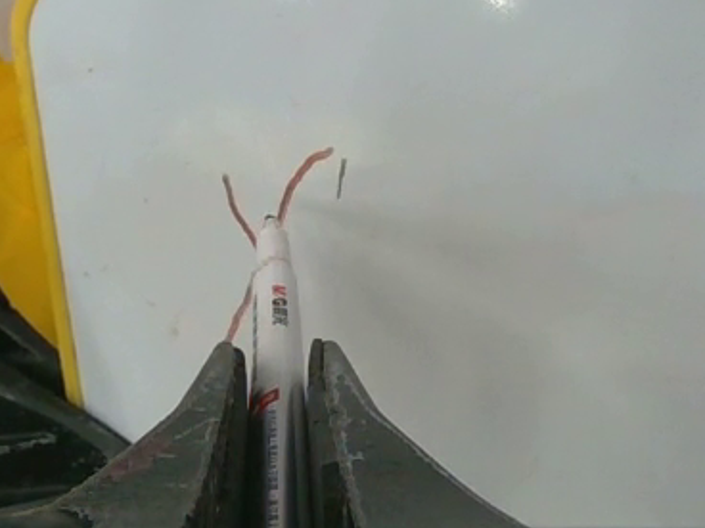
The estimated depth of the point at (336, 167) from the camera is 22.0 centimeters.
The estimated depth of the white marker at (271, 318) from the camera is 15.5 centimeters.
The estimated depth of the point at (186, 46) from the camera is 21.9 centimeters.
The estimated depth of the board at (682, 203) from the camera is 20.2 centimeters.
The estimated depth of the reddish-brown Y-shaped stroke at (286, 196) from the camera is 22.7 centimeters.
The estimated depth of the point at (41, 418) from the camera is 27.1 centimeters.
